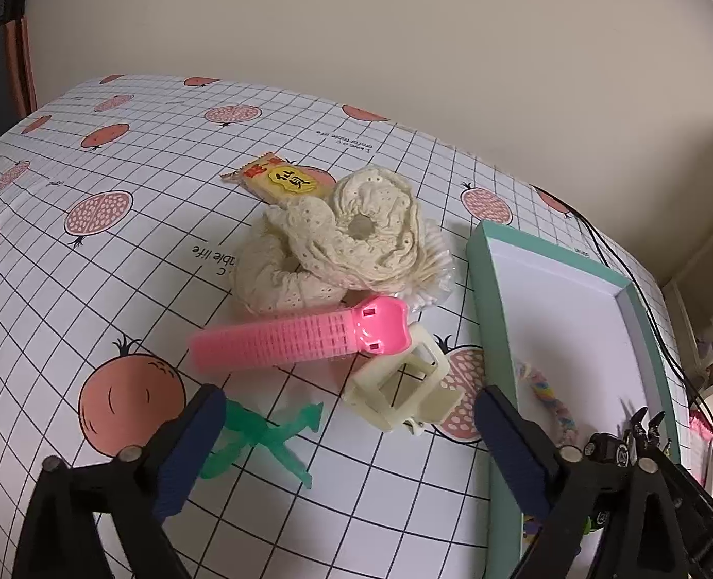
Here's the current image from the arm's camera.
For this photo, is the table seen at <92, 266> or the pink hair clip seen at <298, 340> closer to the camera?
The pink hair clip

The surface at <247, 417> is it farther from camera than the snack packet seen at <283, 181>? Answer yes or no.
No

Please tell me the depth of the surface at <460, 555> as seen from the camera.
Roughly 11.7 cm

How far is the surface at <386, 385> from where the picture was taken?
Roughly 17.1 cm

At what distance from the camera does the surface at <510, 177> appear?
Roughly 37.3 cm

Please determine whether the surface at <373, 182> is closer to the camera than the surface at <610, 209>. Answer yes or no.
Yes

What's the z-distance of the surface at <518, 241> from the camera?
Roughly 24.9 cm

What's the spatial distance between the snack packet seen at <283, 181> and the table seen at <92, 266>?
Roughly 15.8 cm

